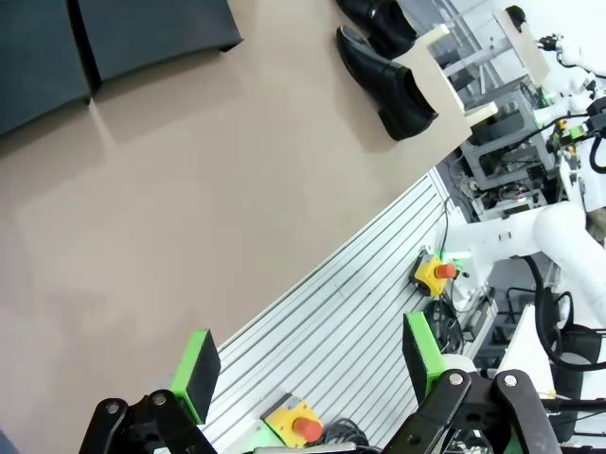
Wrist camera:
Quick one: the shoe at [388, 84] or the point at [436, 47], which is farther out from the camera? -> point at [436, 47]
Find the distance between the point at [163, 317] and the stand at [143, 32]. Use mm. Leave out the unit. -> 351
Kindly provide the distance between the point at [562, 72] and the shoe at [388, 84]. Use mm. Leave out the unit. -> 3256
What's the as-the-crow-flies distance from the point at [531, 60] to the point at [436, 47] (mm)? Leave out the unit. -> 1123
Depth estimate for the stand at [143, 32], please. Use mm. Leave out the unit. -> 342
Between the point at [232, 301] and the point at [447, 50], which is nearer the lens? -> point at [232, 301]
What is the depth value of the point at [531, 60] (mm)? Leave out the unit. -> 1930
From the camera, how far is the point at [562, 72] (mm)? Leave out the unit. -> 2415
